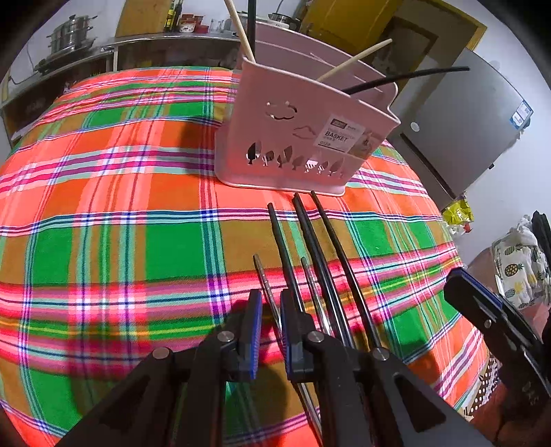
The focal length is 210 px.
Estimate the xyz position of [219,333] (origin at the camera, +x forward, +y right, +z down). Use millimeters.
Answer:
(84, -23, 40)

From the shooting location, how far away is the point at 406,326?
16.8 centimetres

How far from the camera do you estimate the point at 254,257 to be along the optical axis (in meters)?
0.155

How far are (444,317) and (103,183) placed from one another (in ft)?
1.319

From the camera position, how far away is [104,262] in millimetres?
112

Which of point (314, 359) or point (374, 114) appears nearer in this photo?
point (314, 359)

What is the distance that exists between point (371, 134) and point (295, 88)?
8.5 centimetres

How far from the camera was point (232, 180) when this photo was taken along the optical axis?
0.601 feet

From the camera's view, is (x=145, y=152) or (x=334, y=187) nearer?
(x=145, y=152)

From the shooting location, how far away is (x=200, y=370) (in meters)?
0.061

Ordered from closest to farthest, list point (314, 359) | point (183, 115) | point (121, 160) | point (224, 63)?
point (314, 359)
point (121, 160)
point (183, 115)
point (224, 63)

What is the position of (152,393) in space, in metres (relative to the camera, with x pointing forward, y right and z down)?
(0.046, -0.038, 0.049)

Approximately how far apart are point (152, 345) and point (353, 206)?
0.231 meters

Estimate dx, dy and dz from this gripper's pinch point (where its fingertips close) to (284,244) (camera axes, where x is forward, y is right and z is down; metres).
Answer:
(0.041, 0.010, -0.032)

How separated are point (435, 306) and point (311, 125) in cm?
24.8

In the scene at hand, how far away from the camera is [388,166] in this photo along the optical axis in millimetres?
326

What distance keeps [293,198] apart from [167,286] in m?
0.137

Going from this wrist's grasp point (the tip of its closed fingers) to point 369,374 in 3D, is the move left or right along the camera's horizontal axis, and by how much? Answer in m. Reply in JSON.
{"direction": "right", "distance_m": 0.035}

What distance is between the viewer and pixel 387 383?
0.161 feet

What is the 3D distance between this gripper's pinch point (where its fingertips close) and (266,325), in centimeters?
2.3

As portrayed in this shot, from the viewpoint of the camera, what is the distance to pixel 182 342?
0.363 ft

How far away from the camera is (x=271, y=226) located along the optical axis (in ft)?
0.575

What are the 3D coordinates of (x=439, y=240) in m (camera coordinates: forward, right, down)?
(0.268, 0.271, 0.000)

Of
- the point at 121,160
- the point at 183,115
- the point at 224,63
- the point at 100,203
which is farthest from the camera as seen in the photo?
the point at 224,63

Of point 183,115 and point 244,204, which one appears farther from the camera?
point 183,115

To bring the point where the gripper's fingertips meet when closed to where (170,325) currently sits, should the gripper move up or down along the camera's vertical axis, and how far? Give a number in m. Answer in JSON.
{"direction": "down", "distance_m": 0.019}
